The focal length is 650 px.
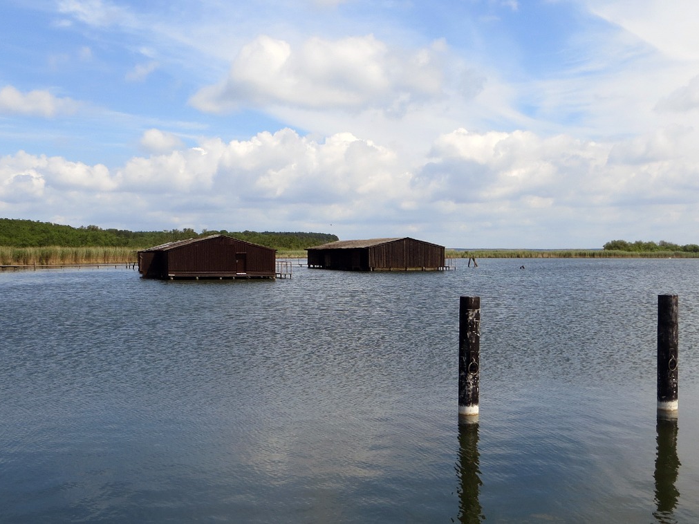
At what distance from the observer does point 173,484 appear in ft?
33.8

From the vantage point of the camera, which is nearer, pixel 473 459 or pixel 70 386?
pixel 473 459

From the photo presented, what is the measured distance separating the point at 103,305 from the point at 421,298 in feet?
70.7

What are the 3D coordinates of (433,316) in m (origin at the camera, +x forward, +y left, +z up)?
(33.96, -4.34, -2.84)

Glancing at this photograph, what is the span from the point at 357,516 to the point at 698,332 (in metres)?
23.3

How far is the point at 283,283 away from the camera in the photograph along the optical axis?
210 ft

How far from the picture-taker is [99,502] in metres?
9.60

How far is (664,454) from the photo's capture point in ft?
39.8

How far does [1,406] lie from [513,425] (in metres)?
11.3

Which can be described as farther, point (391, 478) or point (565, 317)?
point (565, 317)

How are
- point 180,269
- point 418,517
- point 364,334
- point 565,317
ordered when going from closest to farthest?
point 418,517 → point 364,334 → point 565,317 → point 180,269

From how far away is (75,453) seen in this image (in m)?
11.5

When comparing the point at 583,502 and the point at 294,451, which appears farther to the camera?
the point at 294,451

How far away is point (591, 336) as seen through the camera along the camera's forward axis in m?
26.6

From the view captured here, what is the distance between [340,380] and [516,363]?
5.97 meters

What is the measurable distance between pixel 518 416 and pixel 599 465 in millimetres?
3007

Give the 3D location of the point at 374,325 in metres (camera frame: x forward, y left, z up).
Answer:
(30.55, -1.15, -2.98)

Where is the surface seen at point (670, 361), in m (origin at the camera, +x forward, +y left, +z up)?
(13.86, -6.67, -2.06)

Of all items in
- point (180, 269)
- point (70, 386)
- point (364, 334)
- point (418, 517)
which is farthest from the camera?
point (180, 269)

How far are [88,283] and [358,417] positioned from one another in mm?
52261

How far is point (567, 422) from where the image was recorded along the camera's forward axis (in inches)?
553

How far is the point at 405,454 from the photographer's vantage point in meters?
11.9

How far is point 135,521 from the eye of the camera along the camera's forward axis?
905 centimetres
